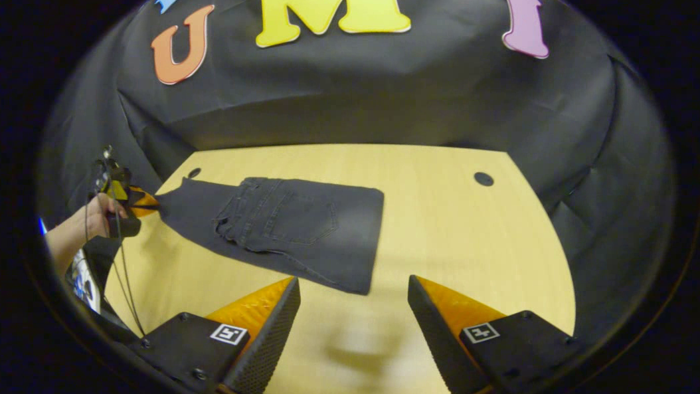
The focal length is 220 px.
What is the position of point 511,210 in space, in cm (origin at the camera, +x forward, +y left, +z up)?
(36.0, -34.3, -3.3)

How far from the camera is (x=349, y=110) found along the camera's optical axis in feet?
1.606

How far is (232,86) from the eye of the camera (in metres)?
0.422

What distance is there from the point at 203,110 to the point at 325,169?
441 millimetres

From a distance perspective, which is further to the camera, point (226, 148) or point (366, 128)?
point (226, 148)

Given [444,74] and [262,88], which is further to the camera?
[262,88]

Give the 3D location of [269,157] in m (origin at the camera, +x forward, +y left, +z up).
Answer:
(0.587, 0.236, 0.132)

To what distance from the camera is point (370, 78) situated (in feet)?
1.322

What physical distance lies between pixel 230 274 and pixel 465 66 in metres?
0.669

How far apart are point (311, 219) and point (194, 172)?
1.692 ft

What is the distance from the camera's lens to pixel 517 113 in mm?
399

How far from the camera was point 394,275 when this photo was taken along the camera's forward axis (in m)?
0.306

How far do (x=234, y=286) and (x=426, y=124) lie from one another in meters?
0.585

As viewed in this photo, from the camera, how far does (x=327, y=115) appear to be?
50.9 centimetres

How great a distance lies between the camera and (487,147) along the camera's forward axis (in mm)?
522

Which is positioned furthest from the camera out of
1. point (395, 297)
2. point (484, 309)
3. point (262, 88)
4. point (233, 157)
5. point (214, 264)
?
point (233, 157)

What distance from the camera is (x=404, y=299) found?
10.71 inches

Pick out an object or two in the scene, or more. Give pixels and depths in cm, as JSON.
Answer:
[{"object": "booth wall", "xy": [352, 96], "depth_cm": 45.2}, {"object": "jeans", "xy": [285, 230], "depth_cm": 35.2}, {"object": "light wood-grain table", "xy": [459, 250], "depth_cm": 32.1}]
